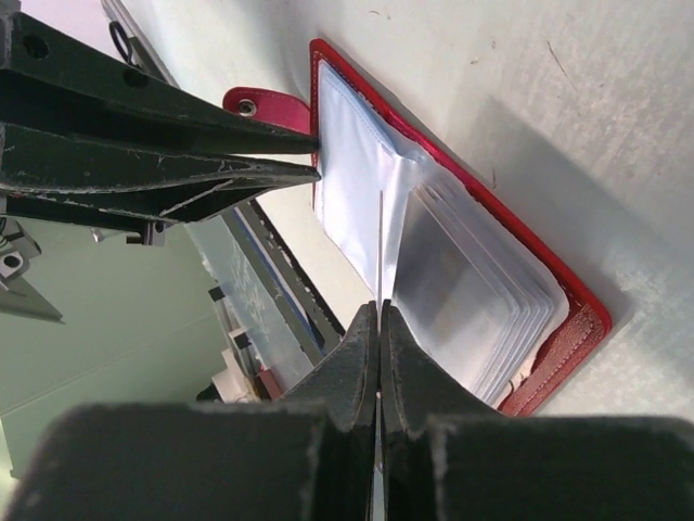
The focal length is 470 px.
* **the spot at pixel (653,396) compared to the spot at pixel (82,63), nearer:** The spot at pixel (653,396).
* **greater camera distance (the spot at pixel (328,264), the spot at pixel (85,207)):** The spot at pixel (328,264).
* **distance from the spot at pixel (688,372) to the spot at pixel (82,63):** 21.8 centimeters.
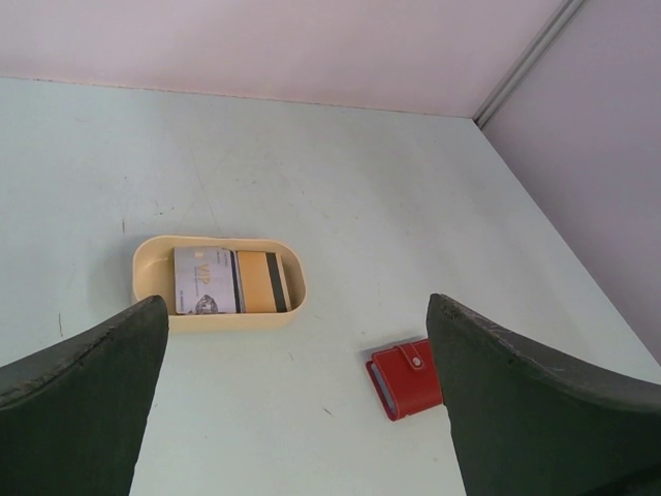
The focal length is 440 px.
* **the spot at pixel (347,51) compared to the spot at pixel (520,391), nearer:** The spot at pixel (520,391).
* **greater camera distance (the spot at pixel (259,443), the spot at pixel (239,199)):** The spot at pixel (239,199).
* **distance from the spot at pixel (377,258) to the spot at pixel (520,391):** 55.4 centimeters.
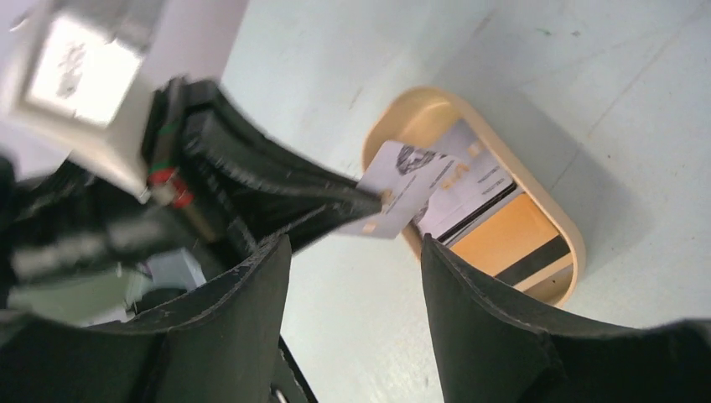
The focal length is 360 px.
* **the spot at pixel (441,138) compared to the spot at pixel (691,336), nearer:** The spot at pixel (691,336).
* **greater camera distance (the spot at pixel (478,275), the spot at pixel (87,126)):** The spot at pixel (87,126).
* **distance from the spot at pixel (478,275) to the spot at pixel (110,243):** 16.4 centimeters.
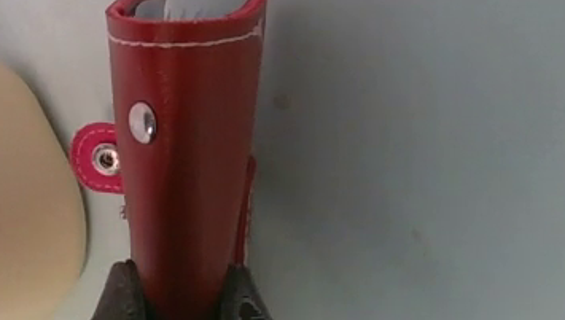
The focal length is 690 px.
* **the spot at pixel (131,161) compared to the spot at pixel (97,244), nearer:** The spot at pixel (131,161).
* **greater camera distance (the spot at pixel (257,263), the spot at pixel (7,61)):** The spot at pixel (7,61).
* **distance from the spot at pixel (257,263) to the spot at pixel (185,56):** 9.7 centimeters.
